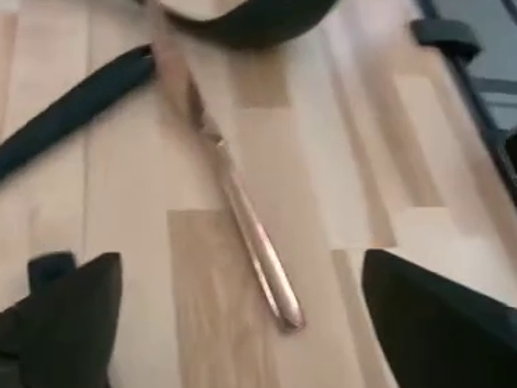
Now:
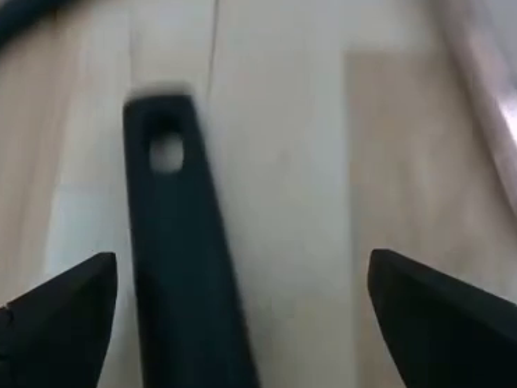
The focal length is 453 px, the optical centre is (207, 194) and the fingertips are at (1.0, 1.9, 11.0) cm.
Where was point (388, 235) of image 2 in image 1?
[198, 331]
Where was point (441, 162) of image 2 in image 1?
[228, 281]
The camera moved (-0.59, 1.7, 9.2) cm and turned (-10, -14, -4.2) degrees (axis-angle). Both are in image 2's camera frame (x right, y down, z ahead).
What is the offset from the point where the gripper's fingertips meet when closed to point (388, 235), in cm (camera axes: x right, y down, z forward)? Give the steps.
In image 1: (198, 331)
Lens distortion: small
Corrected for the turn = (198, 331) rotated by (10, 14, 4.2) degrees = (302, 253)
Disparity in x = 302 - 388 = -86 px
Pixels from centre = 302 - 207 = 95 px
Depth = (focal length * move right - pixels from centre * move ahead) / disparity = (453 * (-0.59) - 95 * 9.2) / (-86) = (-267.27 - 874) / (-86) = -1141.27 / (-86) = 13.3 cm
Right of the camera = (x - centre x) * depth / focal length = (388 - 207) * 13.3 / 453 = 5.3 cm
Down from the camera = (y - centre y) * depth / focal length = (235 - 194) * 13.3 / 453 = 1.2 cm
Offset = (right, down, depth) - fingertips = (5.3, 1.2, 13.3) - (1.0, 1.9, 11.0) = (4.3, -0.7, 2.3) cm
If I closed now, would that point be between the fingertips? no
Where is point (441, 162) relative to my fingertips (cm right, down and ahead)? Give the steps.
In image 1: (228, 281)
Lens distortion: small
Corrected for the turn = (228, 281) rotated by (10, 14, 4.2) degrees = (337, 208)
Disparity in x = 337 - 441 = -104 px
Pixels from centre = 337 - 207 = 130 px
Depth = (focal length * move right - pixels from centre * move ahead) / disparity = (453 * (-0.59) - 130 * 9.2) / (-104) = (-267.27 - 1196) / (-104) = -1463.27 / (-104) = 14.1 cm
Right of the camera = (x - centre x) * depth / focal length = (441 - 207) * 14.1 / 453 = 7.3 cm
Down from the camera = (y - centre y) * depth / focal length = (162 - 194) * 14.1 / 453 = -1.0 cm
Offset = (right, down, depth) - fingertips = (7.3, -1.0, 14.1) - (1.0, 1.9, 11.0) = (6.3, -2.9, 3.1) cm
If I closed now, would that point be between the fingertips? no
